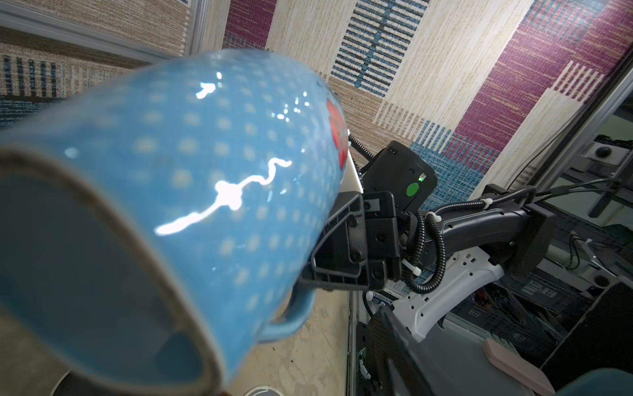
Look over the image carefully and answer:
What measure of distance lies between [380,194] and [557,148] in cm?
68.3

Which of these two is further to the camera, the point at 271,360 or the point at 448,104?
the point at 448,104

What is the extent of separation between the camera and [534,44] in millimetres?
501

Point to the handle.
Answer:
(291,318)

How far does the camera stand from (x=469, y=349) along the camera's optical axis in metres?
0.654

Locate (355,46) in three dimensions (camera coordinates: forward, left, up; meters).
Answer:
(0.574, -0.133, 0.351)

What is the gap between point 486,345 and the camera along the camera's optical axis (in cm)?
66.7

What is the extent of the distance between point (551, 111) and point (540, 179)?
0.154m

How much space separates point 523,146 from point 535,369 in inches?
23.91

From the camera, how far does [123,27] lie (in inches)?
19.31

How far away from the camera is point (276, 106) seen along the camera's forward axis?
0.064 metres

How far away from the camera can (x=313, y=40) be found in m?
0.594

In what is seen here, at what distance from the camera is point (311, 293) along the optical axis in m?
0.124

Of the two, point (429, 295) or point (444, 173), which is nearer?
point (429, 295)

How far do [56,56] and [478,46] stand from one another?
0.884 meters

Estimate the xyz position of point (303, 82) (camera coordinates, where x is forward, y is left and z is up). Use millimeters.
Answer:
(81, 0, 37)

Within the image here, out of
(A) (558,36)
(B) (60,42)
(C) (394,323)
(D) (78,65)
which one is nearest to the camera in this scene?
(C) (394,323)

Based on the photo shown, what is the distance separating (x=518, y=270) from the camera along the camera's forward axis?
35.9 cm
